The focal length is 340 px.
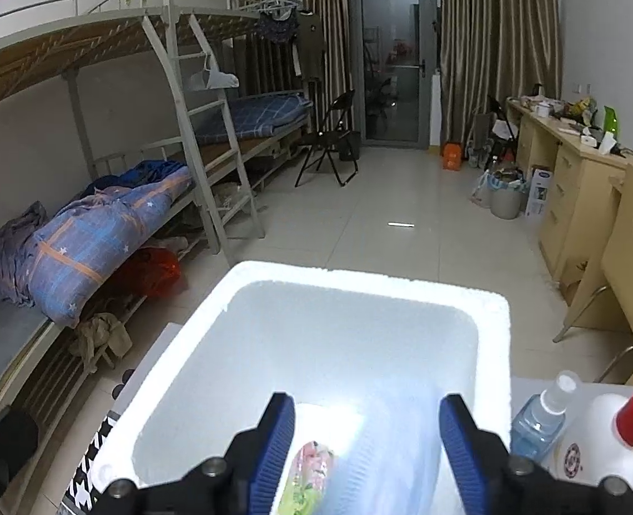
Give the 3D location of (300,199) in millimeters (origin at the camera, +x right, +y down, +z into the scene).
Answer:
(-125, -442, 2559)

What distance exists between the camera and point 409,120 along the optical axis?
10.941 ft

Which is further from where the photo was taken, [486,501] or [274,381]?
[274,381]

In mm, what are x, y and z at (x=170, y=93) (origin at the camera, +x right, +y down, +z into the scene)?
(-1326, -1491, 2594)

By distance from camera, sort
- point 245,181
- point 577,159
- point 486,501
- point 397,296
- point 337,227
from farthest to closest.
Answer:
point 337,227 → point 245,181 → point 577,159 → point 397,296 → point 486,501

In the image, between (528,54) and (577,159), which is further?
(528,54)

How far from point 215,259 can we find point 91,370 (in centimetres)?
97.1

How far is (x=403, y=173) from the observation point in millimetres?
2853

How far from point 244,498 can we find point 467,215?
2.342 meters

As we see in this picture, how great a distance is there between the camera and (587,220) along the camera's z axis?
1203 millimetres

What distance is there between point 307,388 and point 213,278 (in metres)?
1.659

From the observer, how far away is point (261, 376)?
226 millimetres

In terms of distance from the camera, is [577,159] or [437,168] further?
[437,168]

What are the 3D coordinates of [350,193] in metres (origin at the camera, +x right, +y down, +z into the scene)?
(0.246, -0.495, 2.571)

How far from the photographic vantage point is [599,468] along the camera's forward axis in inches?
4.03

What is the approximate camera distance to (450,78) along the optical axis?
9.108ft

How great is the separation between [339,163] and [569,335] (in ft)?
8.155

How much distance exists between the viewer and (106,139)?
6.748 ft

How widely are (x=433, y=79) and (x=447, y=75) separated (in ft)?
0.651

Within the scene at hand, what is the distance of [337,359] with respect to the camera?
0.221 m

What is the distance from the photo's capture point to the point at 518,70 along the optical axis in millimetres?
2483

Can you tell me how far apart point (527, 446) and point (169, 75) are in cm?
170.4

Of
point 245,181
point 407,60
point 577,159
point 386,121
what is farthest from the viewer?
point 386,121
